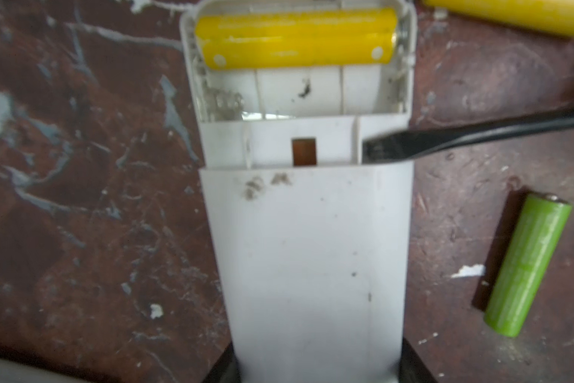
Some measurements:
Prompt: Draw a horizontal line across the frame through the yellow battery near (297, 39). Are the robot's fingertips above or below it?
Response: below

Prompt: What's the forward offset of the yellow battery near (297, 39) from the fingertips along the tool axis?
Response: 0.2in

